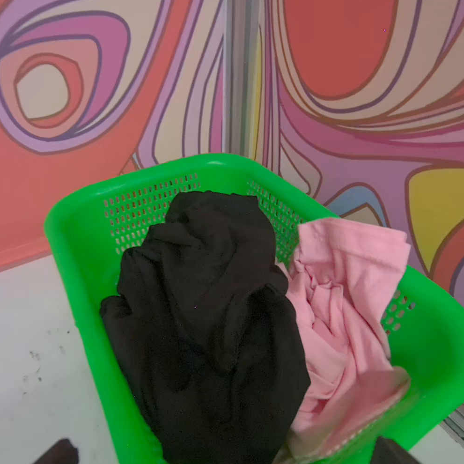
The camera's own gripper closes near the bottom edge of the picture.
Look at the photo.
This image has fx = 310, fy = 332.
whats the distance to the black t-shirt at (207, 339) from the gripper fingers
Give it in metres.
approximately 0.158 metres
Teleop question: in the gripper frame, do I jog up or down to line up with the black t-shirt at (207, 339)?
down
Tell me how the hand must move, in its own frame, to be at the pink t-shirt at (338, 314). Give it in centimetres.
right: 11.8 centimetres, down: 8.1 centimetres, forward: 19.7 centimetres
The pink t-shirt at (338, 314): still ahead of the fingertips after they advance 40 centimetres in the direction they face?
no
